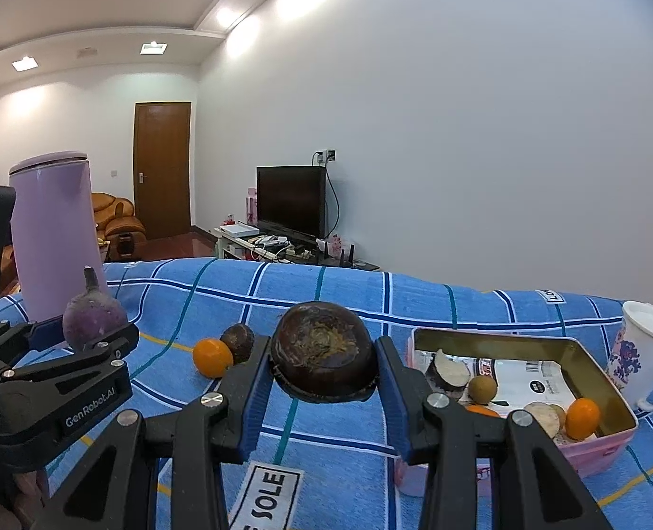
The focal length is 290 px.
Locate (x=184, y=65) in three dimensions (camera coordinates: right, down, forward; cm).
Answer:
(-215.7, -308.4, 331.6)

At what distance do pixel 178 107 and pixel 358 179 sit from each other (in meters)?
3.545

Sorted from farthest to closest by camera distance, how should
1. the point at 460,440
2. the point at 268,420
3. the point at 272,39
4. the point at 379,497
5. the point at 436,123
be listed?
the point at 272,39, the point at 436,123, the point at 268,420, the point at 379,497, the point at 460,440

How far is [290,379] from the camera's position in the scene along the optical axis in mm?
101

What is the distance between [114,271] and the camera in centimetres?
39.4

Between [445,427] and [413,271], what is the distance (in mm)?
1479

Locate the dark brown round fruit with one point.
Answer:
(322,357)

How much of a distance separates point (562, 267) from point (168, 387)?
1296mm

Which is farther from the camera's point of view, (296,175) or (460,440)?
(296,175)

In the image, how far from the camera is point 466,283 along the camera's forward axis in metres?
1.257

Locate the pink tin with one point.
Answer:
(604,440)

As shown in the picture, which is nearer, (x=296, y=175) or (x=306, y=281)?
(x=306, y=281)

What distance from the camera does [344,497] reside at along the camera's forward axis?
13.9 cm

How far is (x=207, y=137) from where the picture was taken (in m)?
3.351

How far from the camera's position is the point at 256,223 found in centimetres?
234.3

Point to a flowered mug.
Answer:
[642,355]

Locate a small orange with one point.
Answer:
(212, 357)

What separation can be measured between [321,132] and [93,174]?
11.106 ft

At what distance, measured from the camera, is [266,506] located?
0.423 ft

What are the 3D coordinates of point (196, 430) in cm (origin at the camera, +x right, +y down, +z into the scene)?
(-3.3, 4.2, 6.0)

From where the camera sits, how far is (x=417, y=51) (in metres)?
1.170
